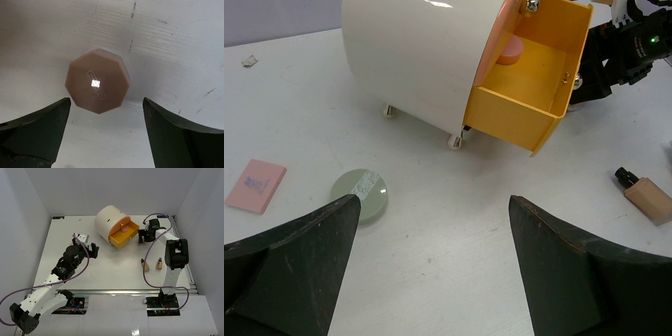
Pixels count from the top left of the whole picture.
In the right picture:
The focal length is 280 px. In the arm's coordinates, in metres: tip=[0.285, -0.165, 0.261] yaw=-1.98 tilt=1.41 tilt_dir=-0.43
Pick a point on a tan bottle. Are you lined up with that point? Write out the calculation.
Tan bottle: at (649, 199)
Going straight down, the gripper lands at: (418, 275)
Offset right in the picture: about 0.341 m
Offset up in the picture: about 0.110 m
Picture right, in the arm's axes = (cos(yaw), sin(yaw)) = (cos(-1.98), sin(-1.98)) = (-0.398, -0.917)
Picture up, in the arm's axes = (-sin(yaw), cos(yaw)) = (0.917, -0.398)
Move = offset right * picture right + offset up * picture up = 0.341 * (-0.398, -0.917) + 0.110 * (0.917, -0.398) = (-0.035, -0.356) m
Goal = tip + move = (0.285, -0.165) + (-0.035, -0.356) = (0.250, -0.521) m
Distance to move = sqrt((-0.035)^2 + (-0.356)^2) = 0.358 m
Lined up (within 0.02 m)? 0.358 >= 0.02, so no
